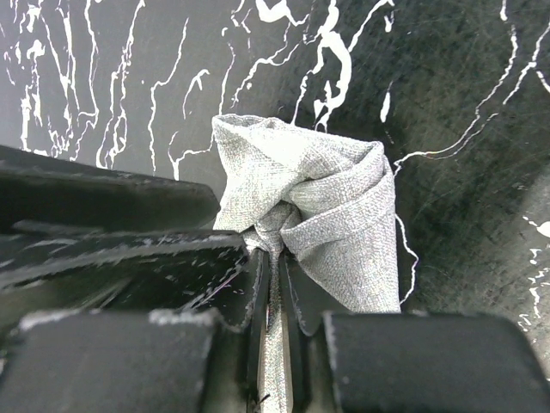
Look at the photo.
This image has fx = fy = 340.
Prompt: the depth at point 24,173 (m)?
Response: 0.081 meters, roughly.

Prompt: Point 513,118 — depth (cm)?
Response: Estimated at 10.5 centimeters.

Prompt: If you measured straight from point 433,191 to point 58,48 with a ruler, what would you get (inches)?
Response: That's roughly 9.3 inches.

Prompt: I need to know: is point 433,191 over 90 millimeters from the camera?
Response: yes

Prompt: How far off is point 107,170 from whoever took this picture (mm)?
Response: Depth: 100 millimeters.

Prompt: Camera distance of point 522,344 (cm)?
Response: 3.2 centimeters or so.

